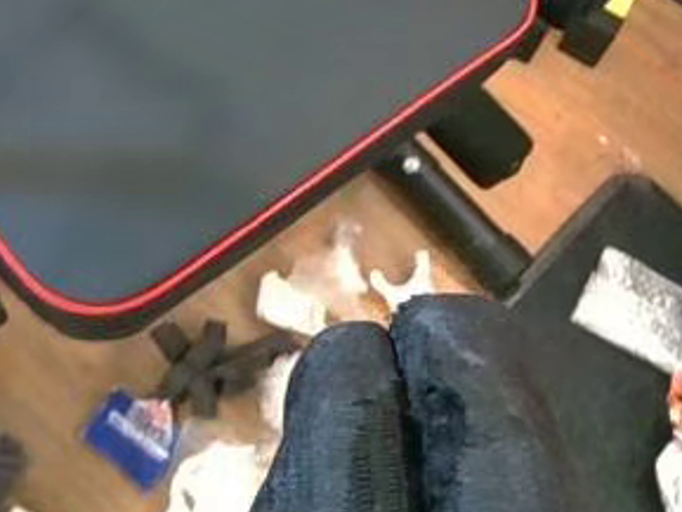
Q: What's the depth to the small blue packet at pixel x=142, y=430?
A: 28.7 inches
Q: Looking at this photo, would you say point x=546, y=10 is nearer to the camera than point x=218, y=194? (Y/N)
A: N
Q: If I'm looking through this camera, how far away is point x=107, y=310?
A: 14.6 inches
